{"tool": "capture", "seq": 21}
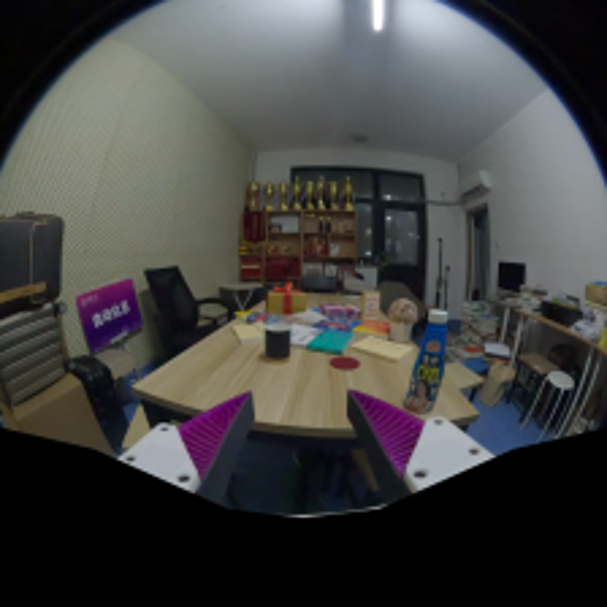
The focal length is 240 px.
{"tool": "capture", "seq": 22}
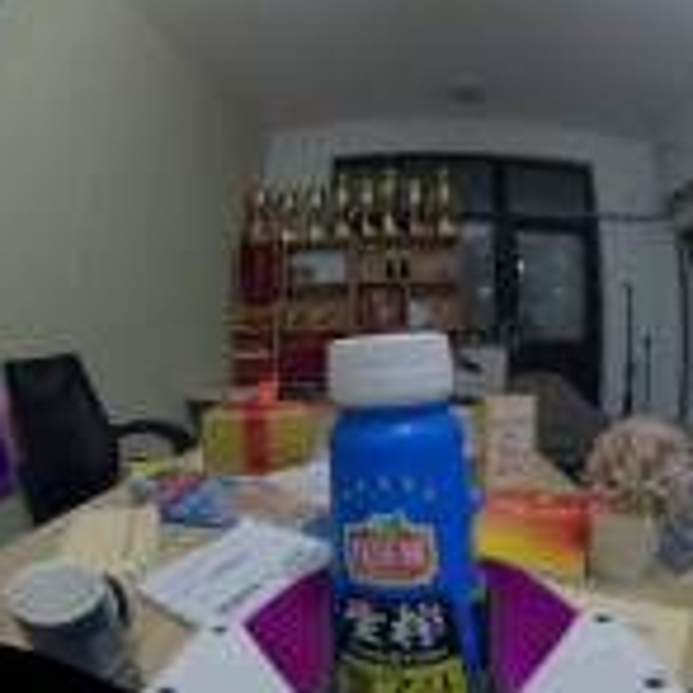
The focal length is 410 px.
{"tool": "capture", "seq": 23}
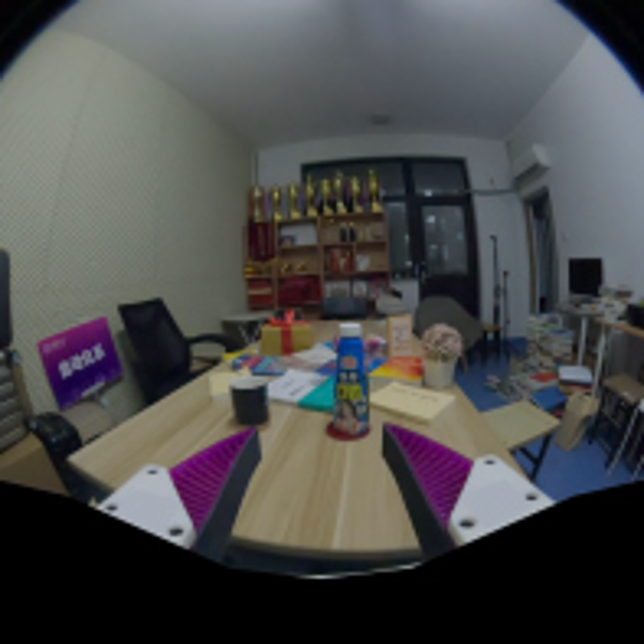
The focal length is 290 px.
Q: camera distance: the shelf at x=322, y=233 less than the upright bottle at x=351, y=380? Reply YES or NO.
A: NO
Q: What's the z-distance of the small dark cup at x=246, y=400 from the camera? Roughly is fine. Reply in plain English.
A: The distance between the lens and the small dark cup at x=246, y=400 is 0.5 m.
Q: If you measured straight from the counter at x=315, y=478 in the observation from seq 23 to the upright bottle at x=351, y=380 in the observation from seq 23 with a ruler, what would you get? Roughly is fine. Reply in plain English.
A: From the counter at x=315, y=478 in the observation from seq 23 to the upright bottle at x=351, y=380 in the observation from seq 23 it is 0.2 m.
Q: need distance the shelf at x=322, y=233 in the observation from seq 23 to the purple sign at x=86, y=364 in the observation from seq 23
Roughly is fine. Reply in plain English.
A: A straight line from the shelf at x=322, y=233 in the observation from seq 23 to the purple sign at x=86, y=364 in the observation from seq 23 would be 2.9 m long.
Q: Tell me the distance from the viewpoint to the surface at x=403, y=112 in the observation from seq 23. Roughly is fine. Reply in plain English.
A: The depth of the surface at x=403, y=112 in the observation from seq 23 is 2.7 m.
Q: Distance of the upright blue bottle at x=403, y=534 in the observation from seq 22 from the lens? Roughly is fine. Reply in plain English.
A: From the lens, the upright blue bottle at x=403, y=534 in the observation from seq 22 is about 0.1 m away.
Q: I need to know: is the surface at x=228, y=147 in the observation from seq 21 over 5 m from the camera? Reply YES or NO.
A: NO
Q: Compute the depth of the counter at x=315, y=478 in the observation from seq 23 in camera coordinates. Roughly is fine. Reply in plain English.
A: The range from the camera to the counter at x=315, y=478 in the observation from seq 23 is 0.4 m.
